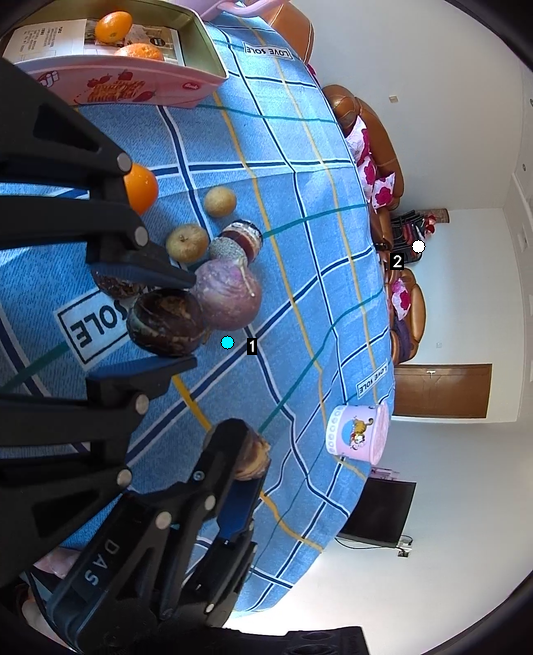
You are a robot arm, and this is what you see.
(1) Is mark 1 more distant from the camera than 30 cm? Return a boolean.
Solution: False
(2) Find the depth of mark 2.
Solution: 309.0 cm
